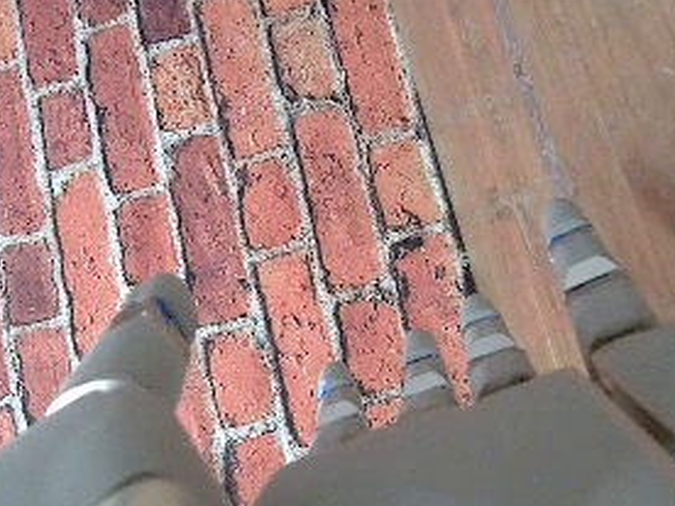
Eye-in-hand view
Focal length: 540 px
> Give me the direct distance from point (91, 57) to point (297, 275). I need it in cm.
Approximately 33.1 centimeters.
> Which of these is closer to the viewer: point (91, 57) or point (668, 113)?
Point (668, 113) is closer.
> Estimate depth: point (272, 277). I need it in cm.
The depth is 55.4 centimeters.
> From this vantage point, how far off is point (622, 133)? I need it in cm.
Roughly 20.0 centimeters from the viewpoint.
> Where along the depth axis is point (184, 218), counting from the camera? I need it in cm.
About 57.5 centimeters from the camera.
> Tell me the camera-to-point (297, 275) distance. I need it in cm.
55.2 centimeters from the camera.
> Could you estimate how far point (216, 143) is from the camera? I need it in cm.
That's 58.6 centimeters.
